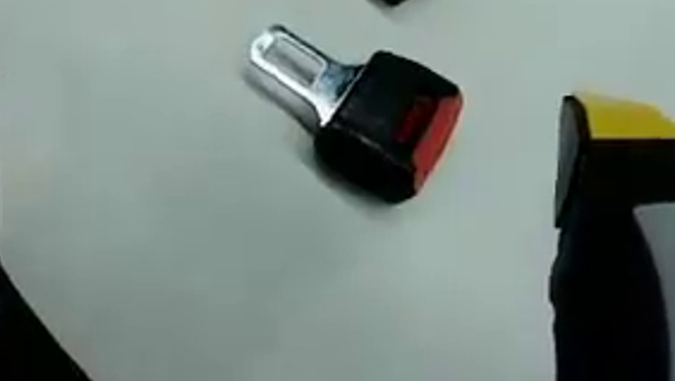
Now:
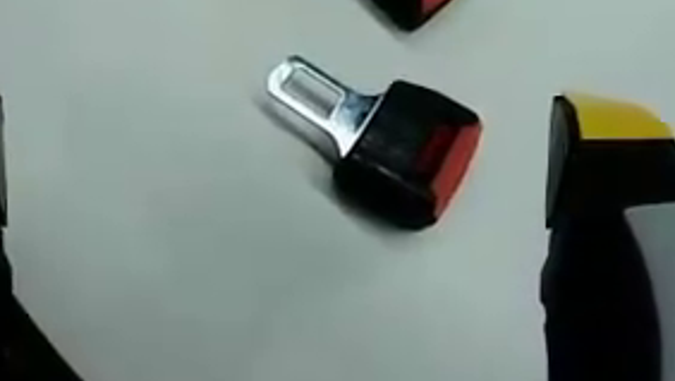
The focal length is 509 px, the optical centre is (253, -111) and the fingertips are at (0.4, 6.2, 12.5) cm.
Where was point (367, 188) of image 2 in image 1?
[349, 158]
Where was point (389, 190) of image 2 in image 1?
[370, 160]
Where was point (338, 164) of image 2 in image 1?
[319, 133]
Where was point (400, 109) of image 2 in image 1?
[382, 79]
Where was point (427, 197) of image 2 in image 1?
[407, 168]
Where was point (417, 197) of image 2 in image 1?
[397, 168]
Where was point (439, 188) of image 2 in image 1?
[419, 159]
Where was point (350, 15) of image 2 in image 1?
out of view
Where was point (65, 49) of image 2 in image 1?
[57, 23]
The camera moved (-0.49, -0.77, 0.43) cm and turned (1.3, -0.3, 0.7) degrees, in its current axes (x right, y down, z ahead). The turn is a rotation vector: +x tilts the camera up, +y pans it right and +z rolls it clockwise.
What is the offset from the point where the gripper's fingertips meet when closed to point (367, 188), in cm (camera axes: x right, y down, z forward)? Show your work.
Match in image 1: (349, 158)
Lens distortion: too large to triangulate
Estimated depth: about 17.6 cm
Right of the camera: about 4.6 cm
Down from the camera: about 12.0 cm
Offset = (right, down, depth) - fingertips = (4.6, 12.0, 17.6) - (0.4, 6.2, 12.5) = (4.2, 5.8, 5.1) cm
Is that point where the fingertips would close? no
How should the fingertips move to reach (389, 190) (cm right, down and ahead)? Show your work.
Match in image 1: (370, 160)
Lens distortion: too large to triangulate
Estimated depth: about 17.0 cm
Right of the camera: about 5.3 cm
Down from the camera: about 11.8 cm
Offset = (right, down, depth) - fingertips = (5.3, 11.8, 17.0) - (0.4, 6.2, 12.5) = (4.9, 5.6, 4.5) cm
Is that point where the fingertips would close? no
